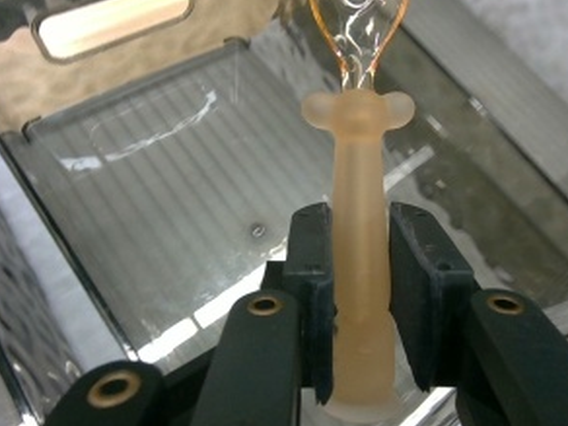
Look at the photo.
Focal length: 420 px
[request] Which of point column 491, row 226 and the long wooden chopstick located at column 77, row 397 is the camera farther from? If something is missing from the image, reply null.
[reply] null
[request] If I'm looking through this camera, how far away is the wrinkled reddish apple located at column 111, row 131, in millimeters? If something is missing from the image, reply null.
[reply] null
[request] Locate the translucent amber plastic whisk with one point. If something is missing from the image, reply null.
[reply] column 360, row 216
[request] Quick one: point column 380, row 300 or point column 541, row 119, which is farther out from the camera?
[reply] point column 541, row 119
